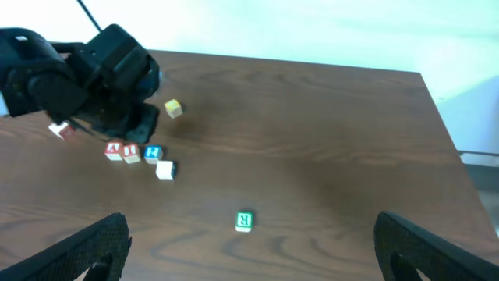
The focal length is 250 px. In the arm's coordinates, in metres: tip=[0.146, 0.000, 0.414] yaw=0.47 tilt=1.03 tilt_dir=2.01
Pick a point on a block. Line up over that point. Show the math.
Block: pixel (245, 215)
Where the gripper would land: below the picture
Gap right in the picture ~ 0.011 m
Gap up in the picture ~ 0.131 m
Picture right, in the arm's axes = (cos(yaw), sin(yaw)) = (cos(0.47), sin(0.47)) = (0.892, 0.453)
Picture up, in the arm's axes = (-sin(yaw), cos(yaw)) = (-0.453, 0.892)
Move = gap right * picture right + gap up * picture up = 0.011 * (0.892, 0.453) + 0.131 * (-0.453, 0.892) = (-0.050, 0.122) m
Goal = tip + move = (0.146, 0.000) + (-0.050, 0.122) = (0.096, 0.122) m
Length of the move = sqrt((-0.050)**2 + 0.122**2) = 0.132 m
Lined up already (within 0.02 m)? 0.132 >= 0.02, so no
